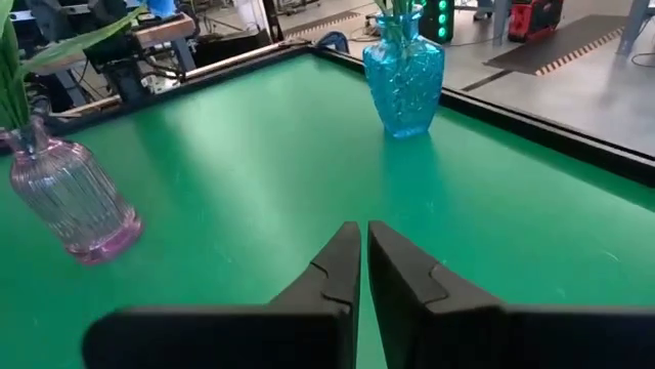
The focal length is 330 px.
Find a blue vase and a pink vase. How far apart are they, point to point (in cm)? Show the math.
Blue vase: at (403, 60), depth ≈ 33.4 cm
Pink vase: at (62, 183), depth ≈ 26.3 cm
Gap across the image ≈ 31.4 cm
Depth gap = 33.4 - 26.3 = 7.1 cm
Total distance = √(gap across the image² + depth gap²) = √(31.4² + 7.1²) = 32.2 cm
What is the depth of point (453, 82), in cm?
256.2
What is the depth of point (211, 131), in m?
0.498
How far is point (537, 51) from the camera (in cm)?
272.1
